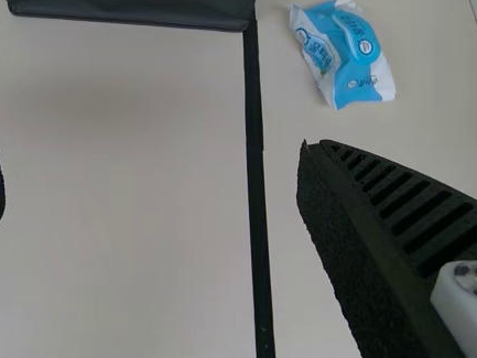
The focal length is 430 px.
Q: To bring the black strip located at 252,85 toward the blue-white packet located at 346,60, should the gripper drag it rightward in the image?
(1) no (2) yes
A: 2
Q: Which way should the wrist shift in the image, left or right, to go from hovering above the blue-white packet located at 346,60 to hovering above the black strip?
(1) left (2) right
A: 1
